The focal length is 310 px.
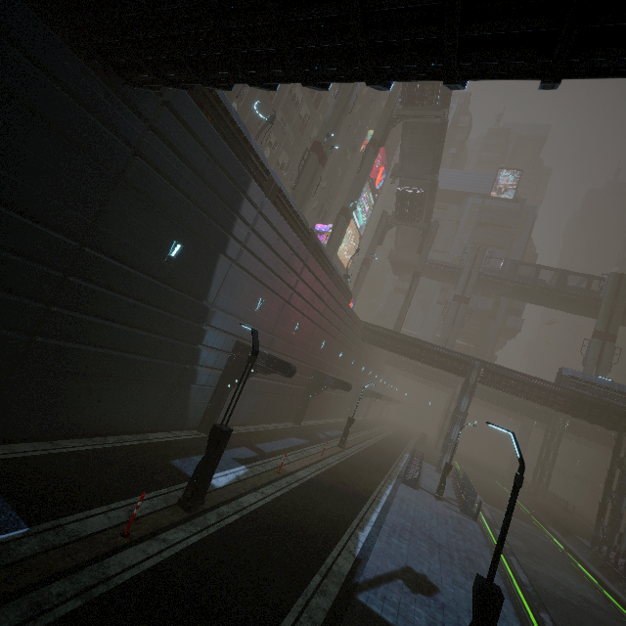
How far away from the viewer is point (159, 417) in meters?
13.8

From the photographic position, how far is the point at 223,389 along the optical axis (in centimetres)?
1614

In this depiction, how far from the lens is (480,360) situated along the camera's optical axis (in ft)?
104

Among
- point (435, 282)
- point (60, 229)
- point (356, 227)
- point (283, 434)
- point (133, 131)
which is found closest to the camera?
point (60, 229)

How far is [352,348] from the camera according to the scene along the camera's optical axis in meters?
36.4

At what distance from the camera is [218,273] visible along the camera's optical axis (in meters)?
14.2

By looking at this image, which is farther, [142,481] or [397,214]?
[397,214]

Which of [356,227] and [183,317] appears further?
[356,227]

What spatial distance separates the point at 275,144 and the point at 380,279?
5082 cm

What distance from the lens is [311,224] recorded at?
39219 mm

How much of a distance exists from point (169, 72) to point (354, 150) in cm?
4031

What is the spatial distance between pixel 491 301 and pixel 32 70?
2331 inches

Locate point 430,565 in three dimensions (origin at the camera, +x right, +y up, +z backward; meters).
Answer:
(4.49, -9.62, -11.91)

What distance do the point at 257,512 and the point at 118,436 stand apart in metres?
6.00

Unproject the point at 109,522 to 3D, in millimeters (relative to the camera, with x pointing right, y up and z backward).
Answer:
(-4912, -5054, -7539)

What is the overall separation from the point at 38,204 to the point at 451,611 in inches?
648

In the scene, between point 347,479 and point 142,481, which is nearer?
point 142,481

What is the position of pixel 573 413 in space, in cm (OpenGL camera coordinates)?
(2426, -933, -2912)

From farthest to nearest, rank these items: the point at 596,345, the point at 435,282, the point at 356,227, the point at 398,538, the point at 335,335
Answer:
the point at 435,282
the point at 356,227
the point at 596,345
the point at 335,335
the point at 398,538

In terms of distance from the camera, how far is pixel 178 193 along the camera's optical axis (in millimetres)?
11086

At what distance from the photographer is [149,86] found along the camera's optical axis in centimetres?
846

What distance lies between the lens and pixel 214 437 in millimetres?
9445

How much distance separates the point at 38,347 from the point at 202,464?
18.6 feet
